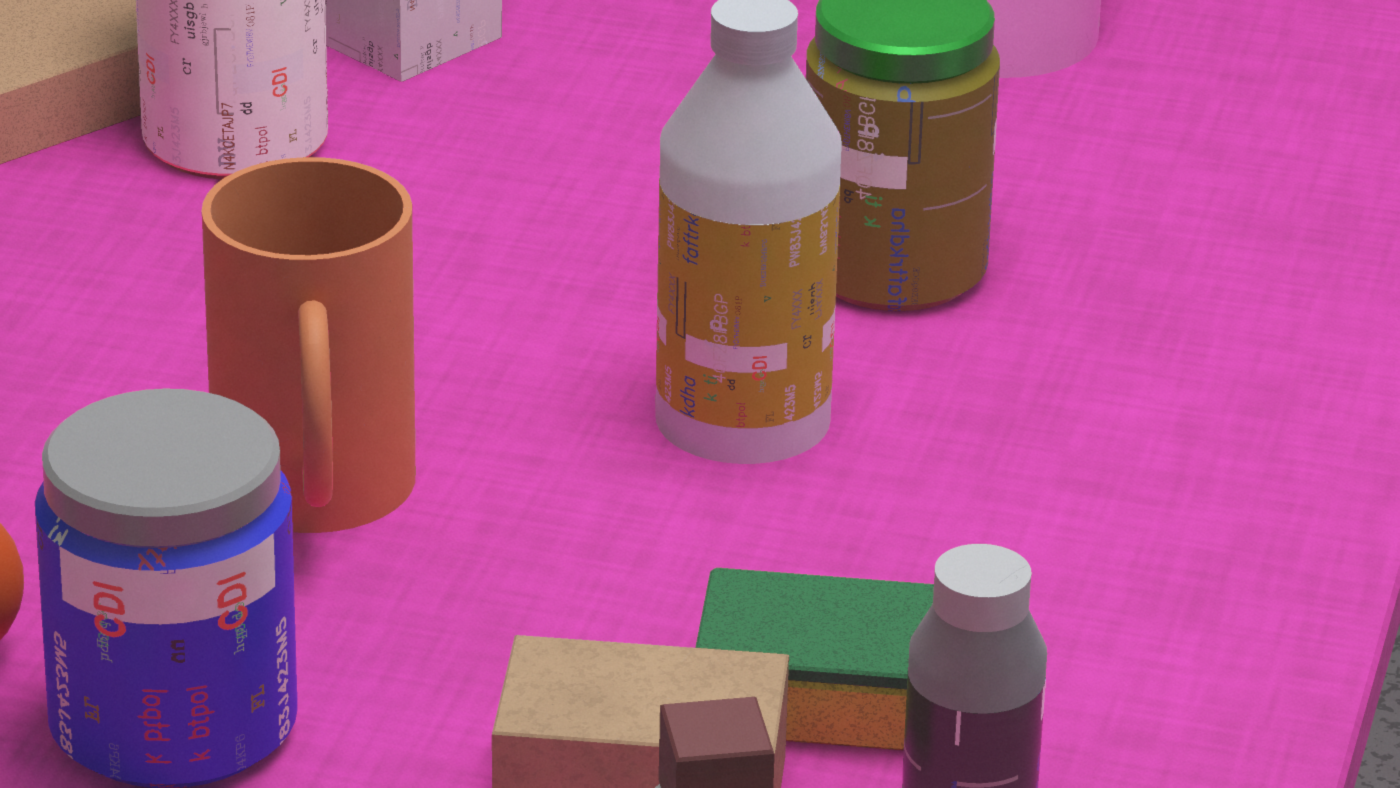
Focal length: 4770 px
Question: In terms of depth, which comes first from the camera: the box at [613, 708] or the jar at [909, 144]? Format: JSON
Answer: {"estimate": "box"}

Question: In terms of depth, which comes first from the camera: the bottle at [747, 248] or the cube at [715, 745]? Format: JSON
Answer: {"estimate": "cube"}

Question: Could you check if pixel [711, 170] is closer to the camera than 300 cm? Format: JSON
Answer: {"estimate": true}

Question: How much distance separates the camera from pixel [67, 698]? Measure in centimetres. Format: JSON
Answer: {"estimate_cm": 153}

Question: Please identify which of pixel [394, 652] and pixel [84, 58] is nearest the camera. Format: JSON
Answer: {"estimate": "pixel [394, 652]"}

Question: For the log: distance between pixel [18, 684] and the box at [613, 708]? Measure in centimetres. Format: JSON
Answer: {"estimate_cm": 21}

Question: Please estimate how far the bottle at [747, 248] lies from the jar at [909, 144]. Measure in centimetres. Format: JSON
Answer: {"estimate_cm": 12}

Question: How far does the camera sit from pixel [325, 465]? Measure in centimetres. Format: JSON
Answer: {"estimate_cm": 161}

